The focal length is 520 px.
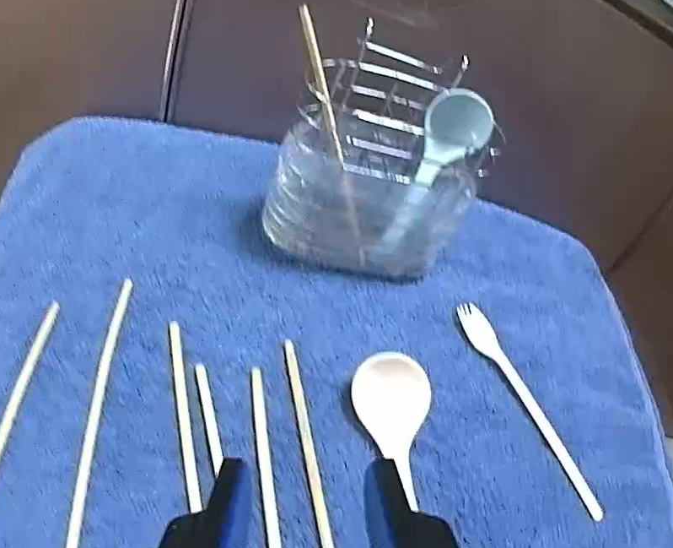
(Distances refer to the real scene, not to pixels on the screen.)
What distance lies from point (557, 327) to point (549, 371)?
0.06 metres

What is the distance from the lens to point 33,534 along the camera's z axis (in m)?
0.20

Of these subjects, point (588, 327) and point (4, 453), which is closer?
point (4, 453)

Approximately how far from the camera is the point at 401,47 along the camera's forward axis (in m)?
0.43

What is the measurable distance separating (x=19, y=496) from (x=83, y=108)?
1.271ft

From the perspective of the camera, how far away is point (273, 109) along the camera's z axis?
47.8 centimetres

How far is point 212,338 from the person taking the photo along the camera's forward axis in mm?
321

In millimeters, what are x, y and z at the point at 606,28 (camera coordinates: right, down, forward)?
(254, -238, 401)

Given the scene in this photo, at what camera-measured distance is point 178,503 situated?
0.786 ft

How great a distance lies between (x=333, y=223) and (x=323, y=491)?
0.18 metres

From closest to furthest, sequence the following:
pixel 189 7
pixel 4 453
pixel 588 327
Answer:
1. pixel 4 453
2. pixel 189 7
3. pixel 588 327

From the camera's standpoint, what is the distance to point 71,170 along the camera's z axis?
39.0 centimetres

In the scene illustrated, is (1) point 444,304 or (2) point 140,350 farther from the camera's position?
(1) point 444,304

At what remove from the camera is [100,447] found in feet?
0.81

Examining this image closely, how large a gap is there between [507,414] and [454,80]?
300 mm

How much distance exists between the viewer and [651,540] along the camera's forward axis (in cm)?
31.1

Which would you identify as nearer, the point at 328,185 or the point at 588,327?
the point at 328,185

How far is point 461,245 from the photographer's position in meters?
0.48

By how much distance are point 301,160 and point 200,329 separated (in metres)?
0.13

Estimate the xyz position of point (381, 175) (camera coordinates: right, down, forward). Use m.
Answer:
(0.030, -0.065, 0.337)

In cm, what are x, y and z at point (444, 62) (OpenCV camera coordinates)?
(9.9, -19.5, 44.2)

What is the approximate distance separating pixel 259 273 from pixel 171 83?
221 millimetres

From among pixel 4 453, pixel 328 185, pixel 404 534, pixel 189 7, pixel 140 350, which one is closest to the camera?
pixel 404 534
